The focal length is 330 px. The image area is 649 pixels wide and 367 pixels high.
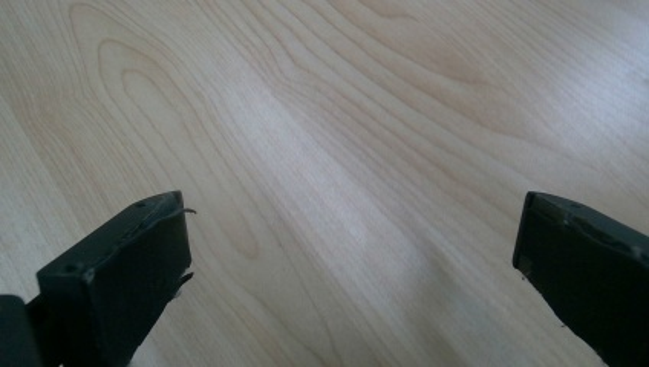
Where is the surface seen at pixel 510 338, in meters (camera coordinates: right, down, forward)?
(0.066, 0.054, 0.116)

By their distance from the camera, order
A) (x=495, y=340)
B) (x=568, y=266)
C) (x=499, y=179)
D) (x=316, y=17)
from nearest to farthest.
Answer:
(x=568, y=266), (x=495, y=340), (x=499, y=179), (x=316, y=17)

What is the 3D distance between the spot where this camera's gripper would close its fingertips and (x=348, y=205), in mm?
18

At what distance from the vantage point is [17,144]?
0.134 meters

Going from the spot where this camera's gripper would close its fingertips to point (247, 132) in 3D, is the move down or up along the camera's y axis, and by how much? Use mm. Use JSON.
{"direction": "up", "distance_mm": 30}

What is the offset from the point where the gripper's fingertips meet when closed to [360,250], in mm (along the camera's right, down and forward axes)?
(5, 16, 12)

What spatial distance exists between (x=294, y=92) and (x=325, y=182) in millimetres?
45

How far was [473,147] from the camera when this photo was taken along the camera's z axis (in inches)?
5.62

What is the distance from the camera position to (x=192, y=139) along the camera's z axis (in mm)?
138

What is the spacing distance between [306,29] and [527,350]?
0.163m

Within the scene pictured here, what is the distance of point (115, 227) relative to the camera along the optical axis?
7.0cm

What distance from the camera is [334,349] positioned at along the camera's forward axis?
0.112 m

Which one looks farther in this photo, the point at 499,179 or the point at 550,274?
the point at 499,179

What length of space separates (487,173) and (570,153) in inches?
1.59

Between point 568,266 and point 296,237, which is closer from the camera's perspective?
point 568,266

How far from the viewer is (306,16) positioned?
0.544ft

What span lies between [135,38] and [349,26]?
0.103 meters

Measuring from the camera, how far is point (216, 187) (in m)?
0.131

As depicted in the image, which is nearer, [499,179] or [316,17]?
[499,179]

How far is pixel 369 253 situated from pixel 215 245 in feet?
0.189

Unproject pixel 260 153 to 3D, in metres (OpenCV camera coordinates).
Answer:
(-0.026, -0.013, 0.137)

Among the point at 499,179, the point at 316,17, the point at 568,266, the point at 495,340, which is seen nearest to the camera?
the point at 568,266

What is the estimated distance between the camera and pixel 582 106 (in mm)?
154

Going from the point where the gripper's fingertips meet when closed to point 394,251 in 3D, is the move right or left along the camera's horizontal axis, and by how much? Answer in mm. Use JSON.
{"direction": "right", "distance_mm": 18}

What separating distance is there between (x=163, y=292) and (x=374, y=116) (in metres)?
0.106

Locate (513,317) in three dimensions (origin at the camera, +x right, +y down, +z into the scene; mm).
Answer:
(68, 48, 118)

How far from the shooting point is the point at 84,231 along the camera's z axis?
0.401ft
